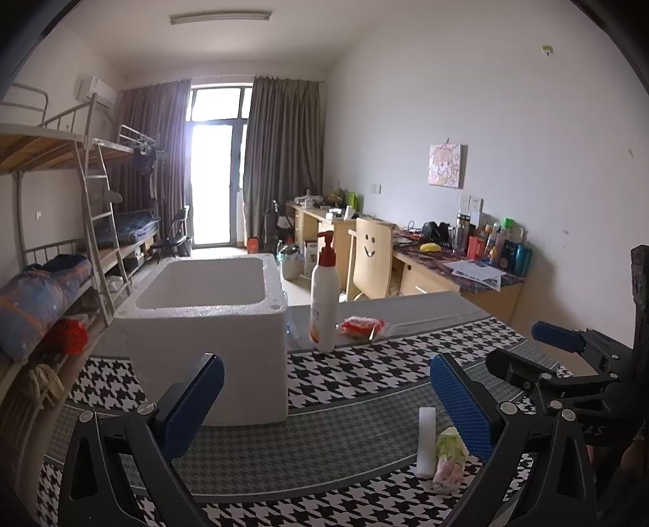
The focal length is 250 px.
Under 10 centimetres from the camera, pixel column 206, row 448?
No
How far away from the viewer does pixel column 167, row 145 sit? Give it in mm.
Roughly 2651 millimetres
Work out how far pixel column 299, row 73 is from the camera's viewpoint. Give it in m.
Roughly 2.868 metres
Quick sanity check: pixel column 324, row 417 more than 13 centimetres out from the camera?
Yes
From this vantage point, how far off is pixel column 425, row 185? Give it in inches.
Roughly 64.1 inches
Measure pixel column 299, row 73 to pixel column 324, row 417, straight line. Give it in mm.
Roughly 4318 millimetres
